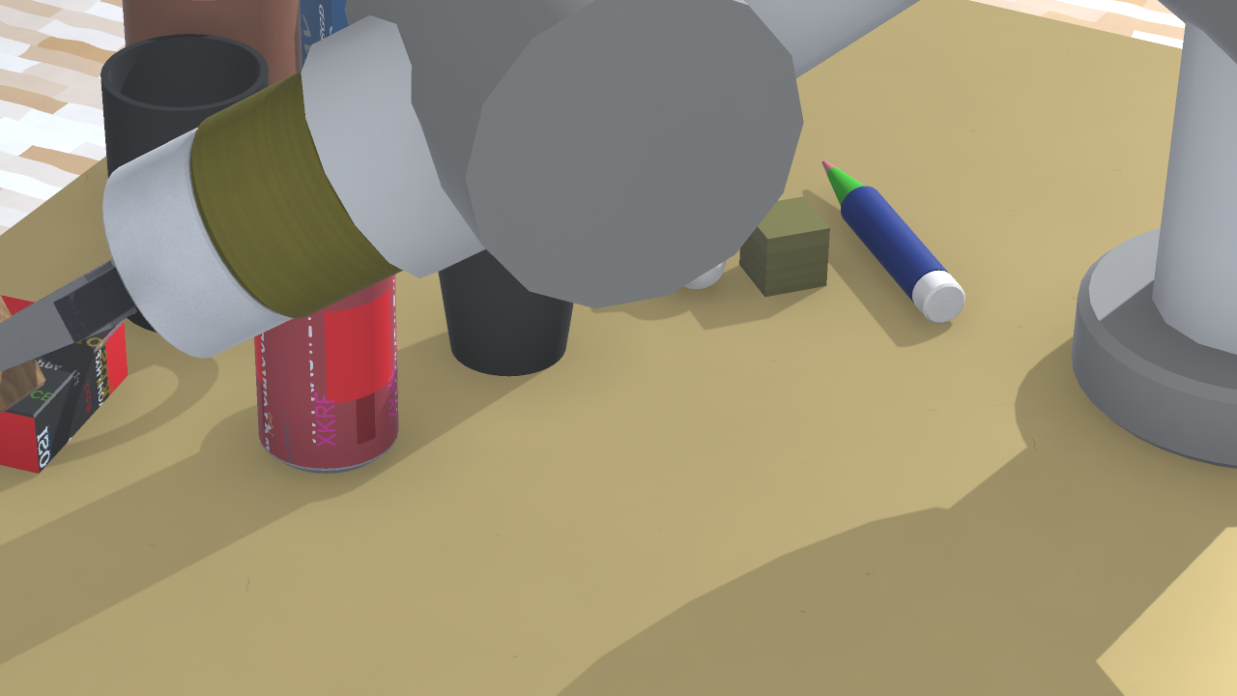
From where the picture was taken, the marker @ x=897, y=247 is about 1.4m away.
Depth comparison of the spot at pixel x=390, y=288 and the spot at pixel x=23, y=37: the farther is the spot at pixel x=23, y=37.
In the real scene, the spot at pixel x=390, y=288 and the cube @ x=788, y=249 are separated by 0.2m, point to point.
Straight-line distance, the spot at pixel x=170, y=37 to the marker @ x=897, y=247: 0.3m.
